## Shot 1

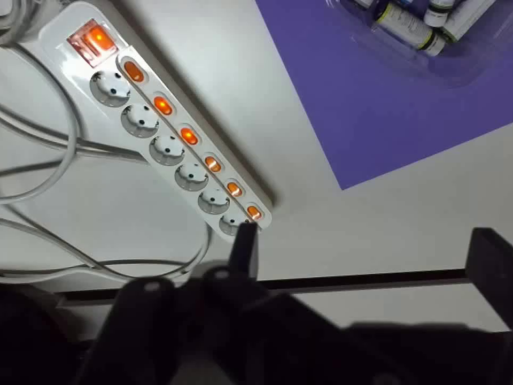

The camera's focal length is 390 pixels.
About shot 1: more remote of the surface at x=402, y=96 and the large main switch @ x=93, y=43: The surface at x=402, y=96
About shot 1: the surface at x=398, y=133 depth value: 47.6 centimetres
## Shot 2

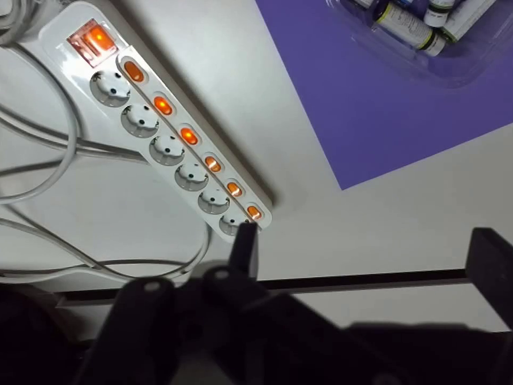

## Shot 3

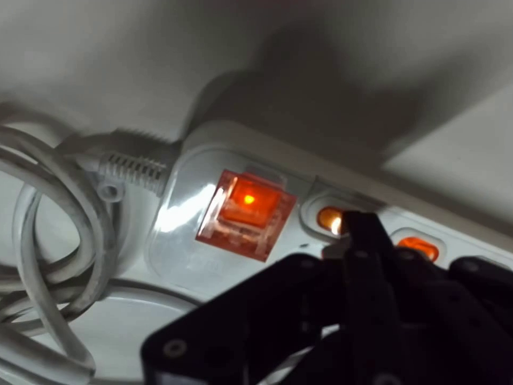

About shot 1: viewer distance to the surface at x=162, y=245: 58.3 centimetres
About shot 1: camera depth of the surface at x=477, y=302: 64.5 centimetres
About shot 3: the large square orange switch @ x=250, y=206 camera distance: 16.5 centimetres
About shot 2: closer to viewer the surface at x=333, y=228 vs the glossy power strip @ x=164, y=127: The glossy power strip @ x=164, y=127
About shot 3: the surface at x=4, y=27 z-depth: 17.2 centimetres
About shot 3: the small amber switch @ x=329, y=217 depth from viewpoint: 16.9 centimetres
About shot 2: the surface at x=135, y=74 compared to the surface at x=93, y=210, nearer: The surface at x=135, y=74
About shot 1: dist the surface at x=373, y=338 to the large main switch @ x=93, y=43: 39.3 centimetres
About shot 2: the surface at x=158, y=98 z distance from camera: 42.0 centimetres
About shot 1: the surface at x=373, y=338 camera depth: 9.0 centimetres
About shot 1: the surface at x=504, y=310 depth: 12.5 centimetres
